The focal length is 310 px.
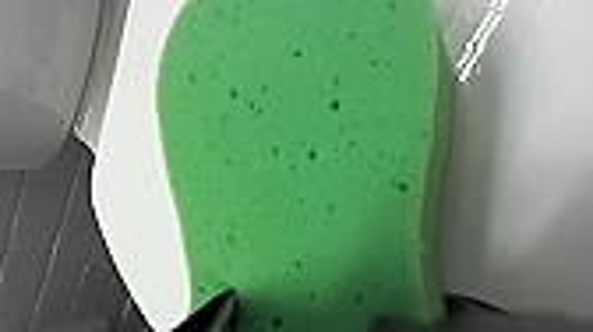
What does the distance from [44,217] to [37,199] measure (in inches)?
1.85

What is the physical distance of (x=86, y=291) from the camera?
786 millimetres

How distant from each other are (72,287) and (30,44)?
0.706m

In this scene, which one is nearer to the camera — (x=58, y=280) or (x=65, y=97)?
(x=65, y=97)

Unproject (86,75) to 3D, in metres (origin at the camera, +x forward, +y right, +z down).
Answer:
(0.291, -0.192, -0.088)

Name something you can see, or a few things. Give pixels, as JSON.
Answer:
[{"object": "sponge", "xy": [305, 160]}]

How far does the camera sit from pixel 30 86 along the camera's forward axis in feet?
0.880

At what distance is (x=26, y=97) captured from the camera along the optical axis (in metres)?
0.270

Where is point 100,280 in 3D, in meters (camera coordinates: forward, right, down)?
(0.810, -0.496, 0.296)

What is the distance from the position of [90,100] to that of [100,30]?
0.067 meters

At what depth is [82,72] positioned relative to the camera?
28.7 centimetres

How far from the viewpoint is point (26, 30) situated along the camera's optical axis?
0.832 feet

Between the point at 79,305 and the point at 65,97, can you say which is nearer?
the point at 65,97

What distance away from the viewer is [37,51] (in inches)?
10.33

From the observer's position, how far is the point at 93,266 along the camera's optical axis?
2.536 ft

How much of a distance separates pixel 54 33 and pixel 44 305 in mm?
721

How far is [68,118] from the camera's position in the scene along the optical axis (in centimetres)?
29.8
